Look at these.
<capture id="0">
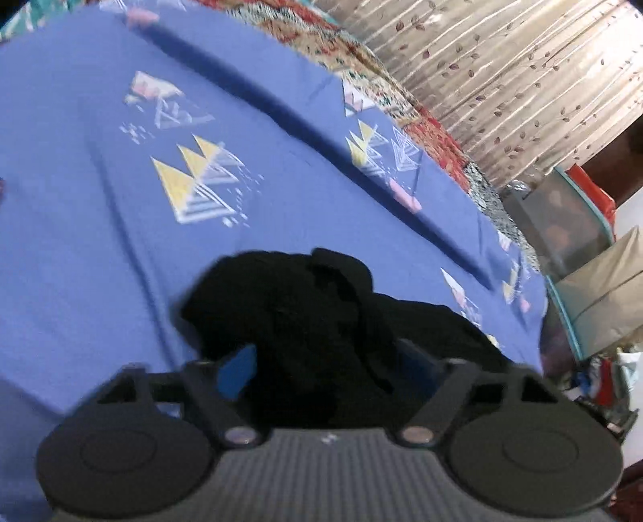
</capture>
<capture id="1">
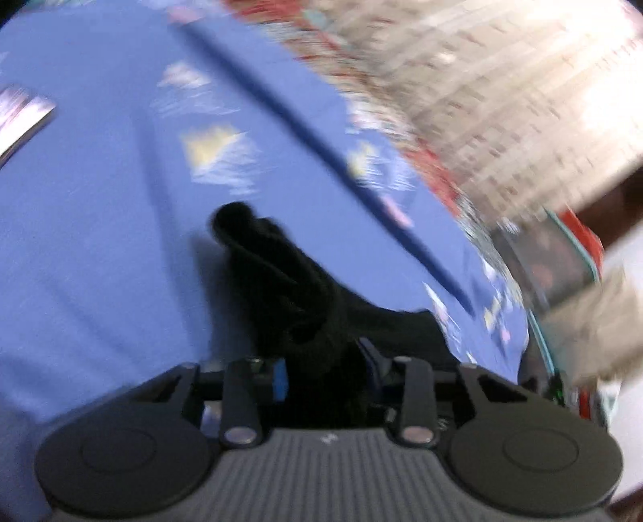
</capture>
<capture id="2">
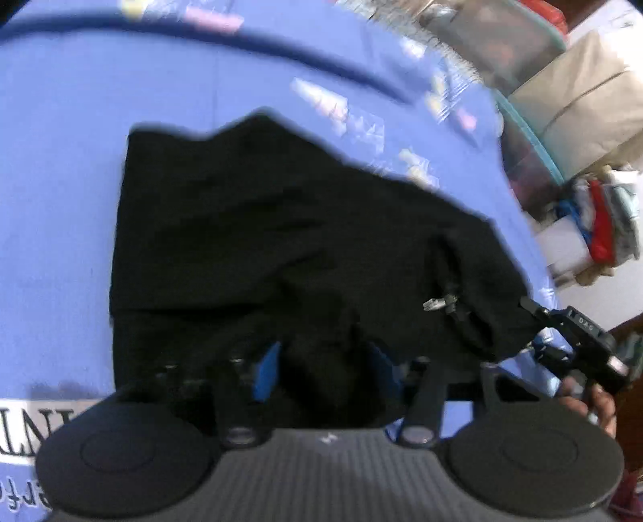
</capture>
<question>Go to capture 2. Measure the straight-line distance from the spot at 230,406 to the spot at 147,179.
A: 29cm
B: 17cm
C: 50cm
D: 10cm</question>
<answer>B: 17cm</answer>
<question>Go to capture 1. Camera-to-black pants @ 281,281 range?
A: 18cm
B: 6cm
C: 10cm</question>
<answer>A: 18cm</answer>
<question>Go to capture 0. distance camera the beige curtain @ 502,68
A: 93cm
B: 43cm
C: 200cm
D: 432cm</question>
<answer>A: 93cm</answer>
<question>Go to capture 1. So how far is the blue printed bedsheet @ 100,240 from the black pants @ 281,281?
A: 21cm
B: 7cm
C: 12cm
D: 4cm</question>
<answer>C: 12cm</answer>
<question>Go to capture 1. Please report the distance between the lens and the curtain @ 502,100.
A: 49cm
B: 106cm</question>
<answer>B: 106cm</answer>
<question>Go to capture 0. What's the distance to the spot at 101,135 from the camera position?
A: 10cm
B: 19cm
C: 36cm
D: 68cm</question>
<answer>B: 19cm</answer>
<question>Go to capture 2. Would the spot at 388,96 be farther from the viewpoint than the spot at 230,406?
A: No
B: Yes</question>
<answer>B: Yes</answer>
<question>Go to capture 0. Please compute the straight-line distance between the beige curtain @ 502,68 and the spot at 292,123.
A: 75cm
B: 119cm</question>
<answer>B: 119cm</answer>
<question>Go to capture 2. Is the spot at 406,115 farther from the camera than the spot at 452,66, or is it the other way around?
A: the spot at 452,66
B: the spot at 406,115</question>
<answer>A: the spot at 452,66</answer>
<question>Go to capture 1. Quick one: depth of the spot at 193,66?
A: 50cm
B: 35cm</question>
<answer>B: 35cm</answer>
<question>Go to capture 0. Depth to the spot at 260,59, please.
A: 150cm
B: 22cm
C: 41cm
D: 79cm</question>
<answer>C: 41cm</answer>
